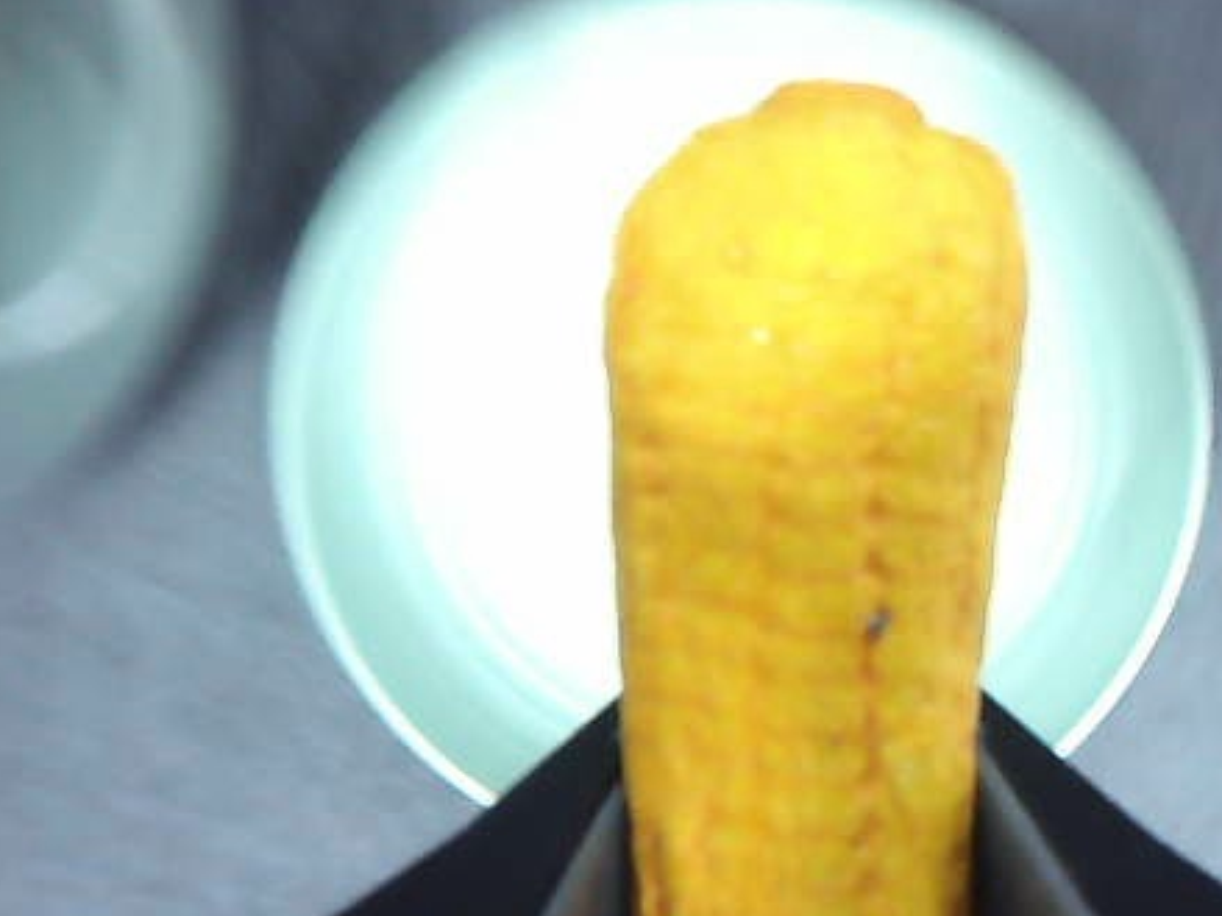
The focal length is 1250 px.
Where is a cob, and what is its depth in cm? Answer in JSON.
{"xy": [814, 619], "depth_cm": 9.2}
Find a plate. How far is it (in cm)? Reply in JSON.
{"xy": [366, 427], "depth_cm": 28.0}
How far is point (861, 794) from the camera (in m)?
0.095
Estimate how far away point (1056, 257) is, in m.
0.282
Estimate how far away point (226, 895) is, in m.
0.315
